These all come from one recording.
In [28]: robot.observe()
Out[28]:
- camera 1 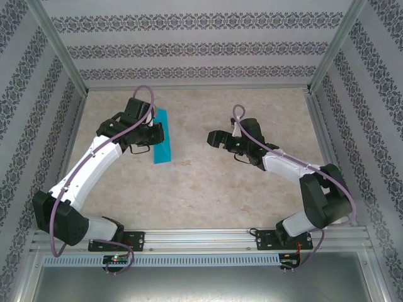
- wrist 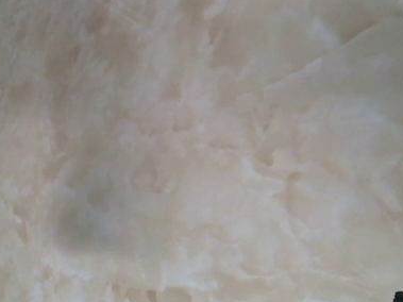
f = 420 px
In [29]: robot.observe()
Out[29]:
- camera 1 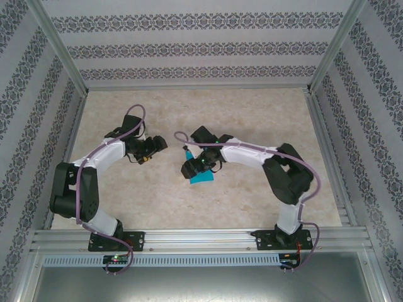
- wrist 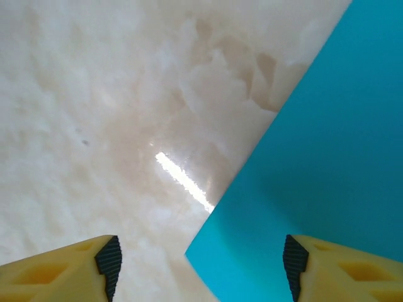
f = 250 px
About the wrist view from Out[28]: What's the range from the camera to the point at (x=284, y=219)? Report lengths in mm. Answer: About 220 millimetres
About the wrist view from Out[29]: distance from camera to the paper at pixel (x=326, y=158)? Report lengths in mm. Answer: About 107 millimetres
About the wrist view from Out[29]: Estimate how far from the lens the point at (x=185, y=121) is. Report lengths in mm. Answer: About 132 millimetres
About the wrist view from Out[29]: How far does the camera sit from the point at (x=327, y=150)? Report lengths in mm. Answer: About 107 millimetres
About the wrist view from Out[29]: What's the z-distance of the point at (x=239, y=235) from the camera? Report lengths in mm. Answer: About 127 millimetres
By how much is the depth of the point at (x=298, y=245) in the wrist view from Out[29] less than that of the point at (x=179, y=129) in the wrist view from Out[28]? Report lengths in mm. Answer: 205 millimetres
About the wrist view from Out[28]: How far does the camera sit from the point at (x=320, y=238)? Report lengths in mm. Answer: About 206 millimetres
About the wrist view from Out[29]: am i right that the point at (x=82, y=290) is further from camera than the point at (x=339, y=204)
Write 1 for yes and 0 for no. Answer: 0
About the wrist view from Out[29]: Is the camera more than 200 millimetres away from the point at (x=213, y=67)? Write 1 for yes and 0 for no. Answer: 0
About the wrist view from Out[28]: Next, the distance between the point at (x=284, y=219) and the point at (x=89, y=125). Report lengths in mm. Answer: About 209 millimetres
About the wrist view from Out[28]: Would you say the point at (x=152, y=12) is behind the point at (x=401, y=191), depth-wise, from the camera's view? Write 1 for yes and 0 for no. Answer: 1
